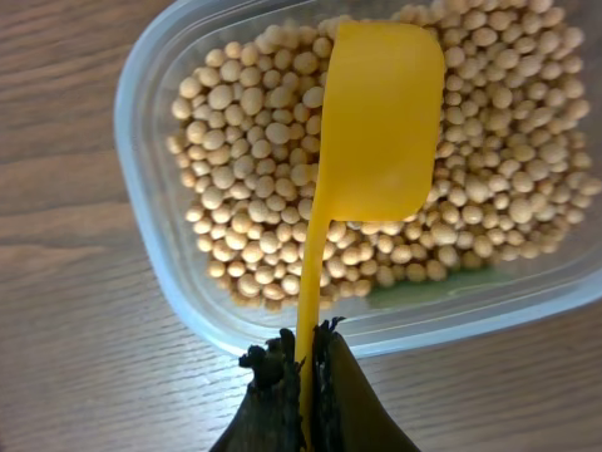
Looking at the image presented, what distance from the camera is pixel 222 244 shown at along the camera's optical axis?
5.43 inches

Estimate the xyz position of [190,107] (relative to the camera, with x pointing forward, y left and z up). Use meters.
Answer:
(0.132, 0.036, 0.039)

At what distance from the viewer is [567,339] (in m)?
0.208

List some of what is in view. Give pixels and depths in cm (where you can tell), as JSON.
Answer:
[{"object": "clear tub", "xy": [149, 188]}, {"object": "beans", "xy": [262, 163], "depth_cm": 13.3}, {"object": "yellow scoop", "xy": [365, 138], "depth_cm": 11.4}]

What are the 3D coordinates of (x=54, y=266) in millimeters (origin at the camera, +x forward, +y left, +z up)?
(202, 124, -21)

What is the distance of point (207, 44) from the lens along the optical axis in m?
0.124

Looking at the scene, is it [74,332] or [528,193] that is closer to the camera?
[528,193]

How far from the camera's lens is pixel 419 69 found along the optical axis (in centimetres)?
11.3

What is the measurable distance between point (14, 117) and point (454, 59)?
0.194 metres

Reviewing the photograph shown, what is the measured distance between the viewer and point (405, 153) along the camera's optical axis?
0.382 ft

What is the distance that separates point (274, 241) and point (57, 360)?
0.156 metres

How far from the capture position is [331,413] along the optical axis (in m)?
0.063

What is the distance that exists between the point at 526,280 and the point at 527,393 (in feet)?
0.388

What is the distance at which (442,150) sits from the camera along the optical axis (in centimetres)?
14.3

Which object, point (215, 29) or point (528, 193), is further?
point (528, 193)

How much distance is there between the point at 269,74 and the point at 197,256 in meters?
0.064

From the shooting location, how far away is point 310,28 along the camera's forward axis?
13.2 cm

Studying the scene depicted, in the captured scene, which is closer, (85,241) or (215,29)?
(215,29)
